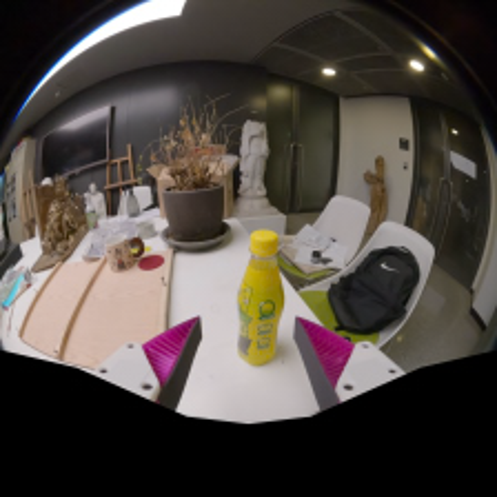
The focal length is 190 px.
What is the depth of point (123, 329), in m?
0.322
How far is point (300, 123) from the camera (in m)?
2.901
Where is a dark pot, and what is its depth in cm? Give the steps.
Location: (191, 216)
Endpoints: (166, 217), (222, 212)
Apparent span = √((222 − 166)² + (217 − 212)²) = 56 px
Real span ≈ 19.5 cm
Distance from the camera = focal length × real span / apparent span = 190 × 19.5 / 56 = 66.2 cm
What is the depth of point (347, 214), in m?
1.197
